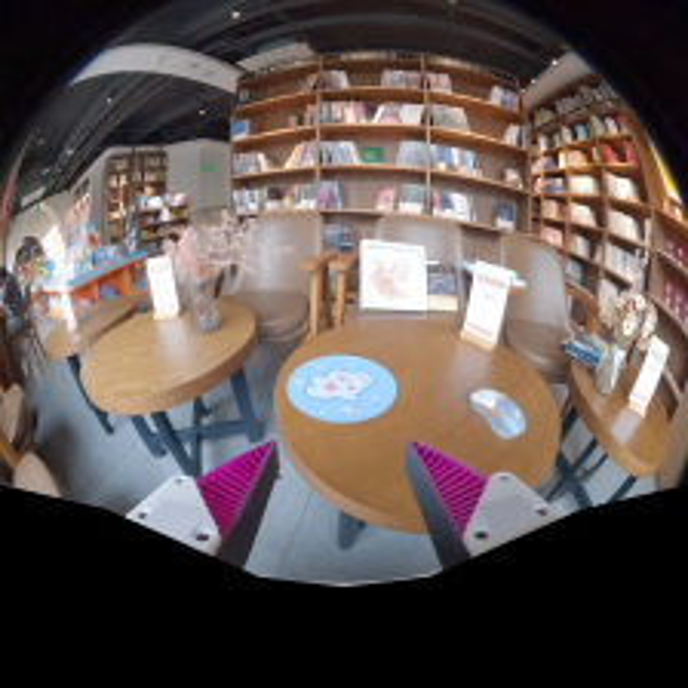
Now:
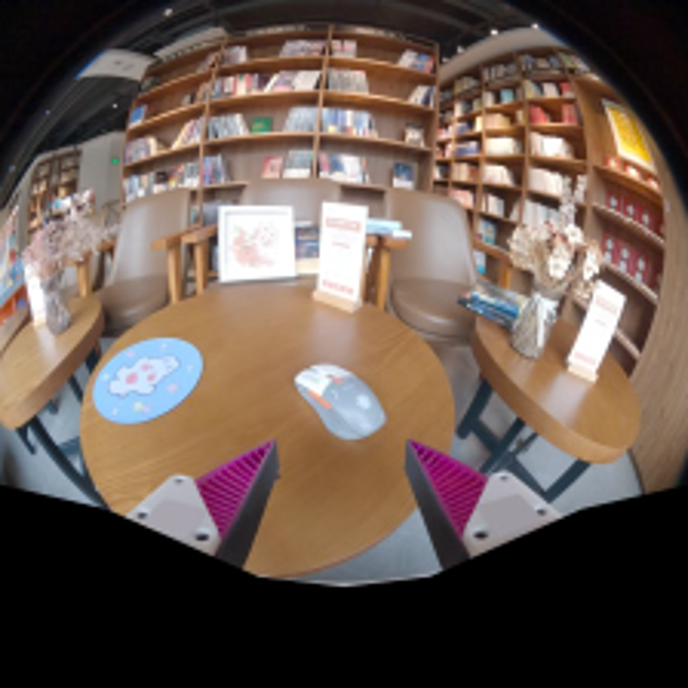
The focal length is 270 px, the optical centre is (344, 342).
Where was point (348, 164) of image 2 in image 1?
[457, 201]
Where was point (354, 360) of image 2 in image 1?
[502, 387]
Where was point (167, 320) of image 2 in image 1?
[342, 340]
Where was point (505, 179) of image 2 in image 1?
[589, 220]
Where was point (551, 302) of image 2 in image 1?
[622, 352]
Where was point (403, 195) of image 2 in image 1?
[513, 240]
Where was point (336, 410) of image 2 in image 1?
[502, 418]
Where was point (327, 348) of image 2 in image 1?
[480, 377]
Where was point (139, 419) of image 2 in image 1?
[352, 418]
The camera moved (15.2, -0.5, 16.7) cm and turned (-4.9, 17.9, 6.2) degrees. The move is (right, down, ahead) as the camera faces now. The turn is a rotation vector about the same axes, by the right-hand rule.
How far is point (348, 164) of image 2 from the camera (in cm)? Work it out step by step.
Match in image 1: (457, 201)
Lens distortion: too large to triangulate
Estimated depth ≈ 161.4 cm
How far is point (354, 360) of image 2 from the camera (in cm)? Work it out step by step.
Match in image 1: (502, 387)
Lens distortion: too large to triangulate
Estimated depth ≈ 41.8 cm
